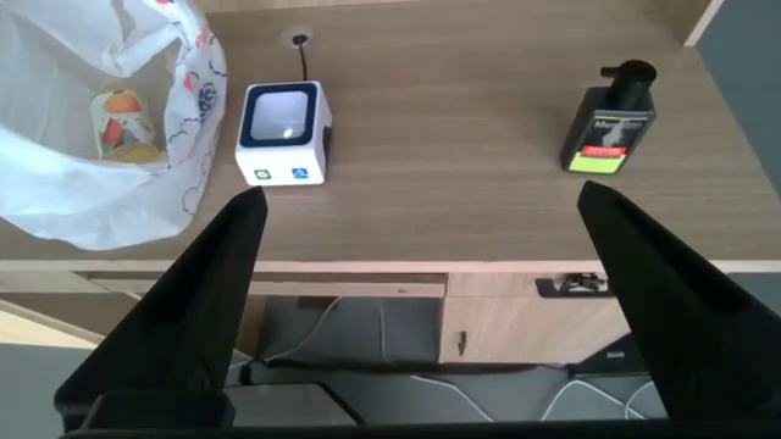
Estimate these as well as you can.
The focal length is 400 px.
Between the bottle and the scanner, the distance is 0.340 m.
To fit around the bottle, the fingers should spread 0.069 m.
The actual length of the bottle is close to 0.129 m.
